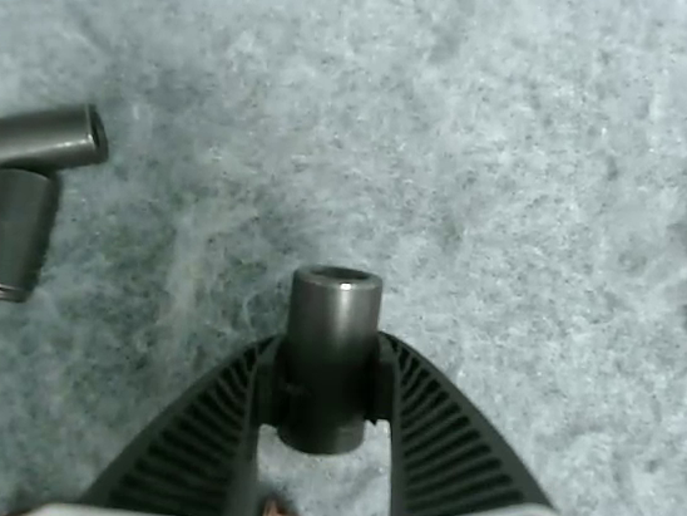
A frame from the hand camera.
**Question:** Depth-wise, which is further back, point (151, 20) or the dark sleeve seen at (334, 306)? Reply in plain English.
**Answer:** I'd go with point (151, 20).

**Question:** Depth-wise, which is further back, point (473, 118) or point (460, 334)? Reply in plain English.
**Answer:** I'd go with point (473, 118).

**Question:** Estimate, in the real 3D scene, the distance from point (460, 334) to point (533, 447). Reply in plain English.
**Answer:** Estimated: 3.6 centimeters.

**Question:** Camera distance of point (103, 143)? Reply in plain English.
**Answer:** 17.3 centimeters from the camera.

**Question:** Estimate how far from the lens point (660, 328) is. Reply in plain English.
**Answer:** Approximately 17.5 centimeters.

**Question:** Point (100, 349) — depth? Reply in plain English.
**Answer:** About 15.7 centimeters.

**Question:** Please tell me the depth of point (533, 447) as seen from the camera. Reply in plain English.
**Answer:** 15.9 centimeters.

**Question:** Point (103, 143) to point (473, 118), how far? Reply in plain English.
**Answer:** Roughly 12.0 centimeters in a straight line.

